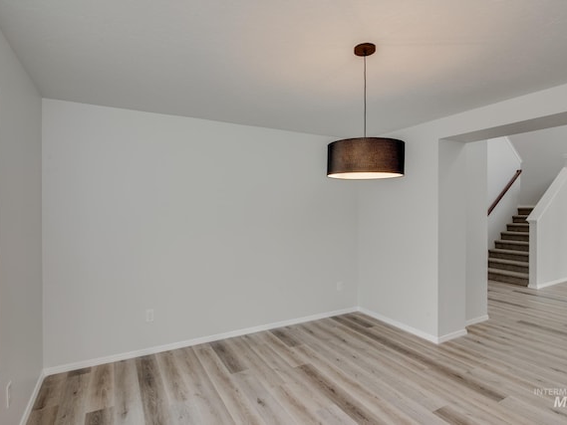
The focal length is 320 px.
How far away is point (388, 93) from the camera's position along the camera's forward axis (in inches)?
106

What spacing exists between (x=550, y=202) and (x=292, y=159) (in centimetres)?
530

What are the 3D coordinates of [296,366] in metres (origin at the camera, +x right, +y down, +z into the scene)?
(0.12, 1.42, 2.97)

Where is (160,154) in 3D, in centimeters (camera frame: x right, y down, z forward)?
(-123, -58, 327)

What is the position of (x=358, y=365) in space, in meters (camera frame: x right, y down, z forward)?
(0.69, 1.41, 2.96)

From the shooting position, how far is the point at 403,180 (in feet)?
12.6

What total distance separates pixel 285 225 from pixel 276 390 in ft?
6.18

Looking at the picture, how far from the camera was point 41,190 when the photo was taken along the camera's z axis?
2.80 meters

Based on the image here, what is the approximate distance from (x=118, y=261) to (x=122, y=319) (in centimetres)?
57

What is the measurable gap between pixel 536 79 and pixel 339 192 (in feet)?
7.91

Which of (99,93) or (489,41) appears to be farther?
(99,93)

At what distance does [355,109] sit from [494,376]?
2682 mm

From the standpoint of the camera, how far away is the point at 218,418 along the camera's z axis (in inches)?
88.9

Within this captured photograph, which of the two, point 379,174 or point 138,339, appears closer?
point 379,174

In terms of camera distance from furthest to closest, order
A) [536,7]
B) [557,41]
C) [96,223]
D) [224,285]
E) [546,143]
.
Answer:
[546,143] > [224,285] > [96,223] > [557,41] > [536,7]

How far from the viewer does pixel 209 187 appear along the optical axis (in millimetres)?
3509

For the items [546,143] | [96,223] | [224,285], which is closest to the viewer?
[96,223]

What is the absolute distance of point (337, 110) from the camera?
10.5 ft

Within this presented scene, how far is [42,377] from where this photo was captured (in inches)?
109

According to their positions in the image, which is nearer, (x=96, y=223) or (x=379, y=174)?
(x=379, y=174)

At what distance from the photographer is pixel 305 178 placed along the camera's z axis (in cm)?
411

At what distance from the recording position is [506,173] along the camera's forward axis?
7.73 metres

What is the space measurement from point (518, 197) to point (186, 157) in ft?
27.8
